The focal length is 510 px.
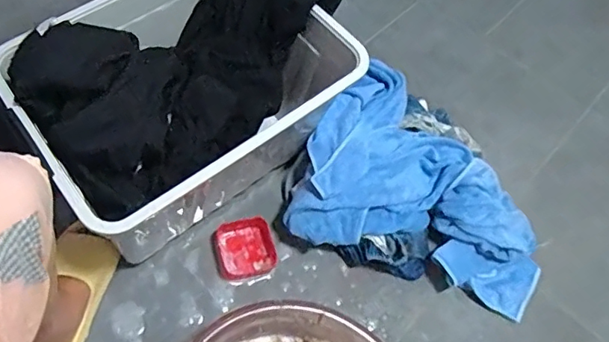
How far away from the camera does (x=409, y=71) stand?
3.609ft

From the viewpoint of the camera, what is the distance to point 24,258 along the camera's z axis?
15.00 inches

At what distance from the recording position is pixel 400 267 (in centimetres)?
87.1

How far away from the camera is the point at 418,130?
0.96m

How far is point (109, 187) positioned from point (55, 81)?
15.2 cm

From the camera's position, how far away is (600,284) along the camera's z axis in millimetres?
947

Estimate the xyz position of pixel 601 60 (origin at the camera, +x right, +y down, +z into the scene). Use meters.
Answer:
(0.592, -0.235, 1.164)

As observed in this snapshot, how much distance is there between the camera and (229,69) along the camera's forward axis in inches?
29.45

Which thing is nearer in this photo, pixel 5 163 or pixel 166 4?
pixel 5 163

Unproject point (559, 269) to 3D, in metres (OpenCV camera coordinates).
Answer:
(0.396, 0.152, 0.944)

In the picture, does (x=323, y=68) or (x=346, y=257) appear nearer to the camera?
(x=323, y=68)

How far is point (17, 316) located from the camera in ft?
1.32

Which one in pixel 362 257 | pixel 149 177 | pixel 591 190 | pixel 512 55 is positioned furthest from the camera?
pixel 512 55

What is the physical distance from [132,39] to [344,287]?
0.52 metres

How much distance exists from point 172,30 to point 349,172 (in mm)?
366

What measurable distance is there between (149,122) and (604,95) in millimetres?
934

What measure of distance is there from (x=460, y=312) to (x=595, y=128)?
0.47 meters

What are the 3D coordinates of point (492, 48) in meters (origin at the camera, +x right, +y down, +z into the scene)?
(0.385, -0.262, 1.152)

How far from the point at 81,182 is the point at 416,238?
538 mm

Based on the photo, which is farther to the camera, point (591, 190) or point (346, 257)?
point (591, 190)

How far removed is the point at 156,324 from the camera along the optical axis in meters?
0.79

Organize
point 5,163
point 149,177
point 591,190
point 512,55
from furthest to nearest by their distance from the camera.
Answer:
point 512,55, point 591,190, point 149,177, point 5,163

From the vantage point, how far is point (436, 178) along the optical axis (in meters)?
0.92
